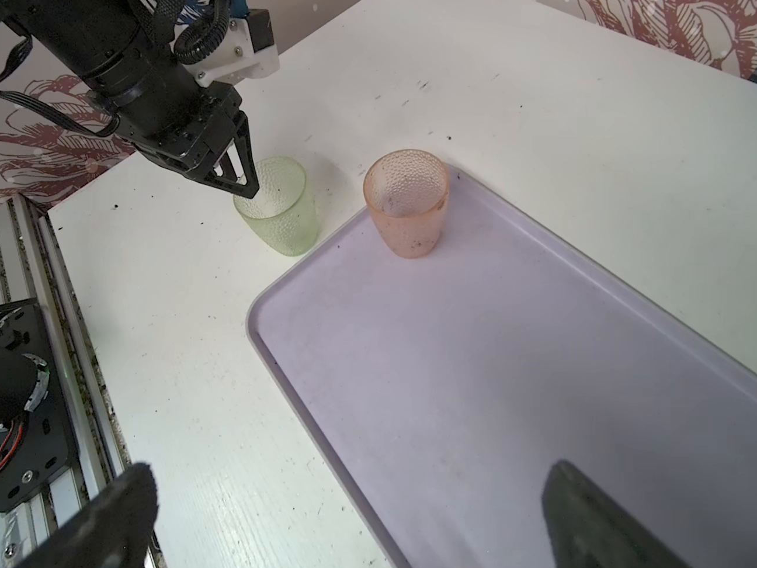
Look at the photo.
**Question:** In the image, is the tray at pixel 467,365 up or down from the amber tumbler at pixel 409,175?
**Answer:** down

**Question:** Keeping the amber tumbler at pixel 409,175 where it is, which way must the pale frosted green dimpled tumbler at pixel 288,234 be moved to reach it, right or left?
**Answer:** right

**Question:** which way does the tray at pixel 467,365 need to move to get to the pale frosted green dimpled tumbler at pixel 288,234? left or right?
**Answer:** left

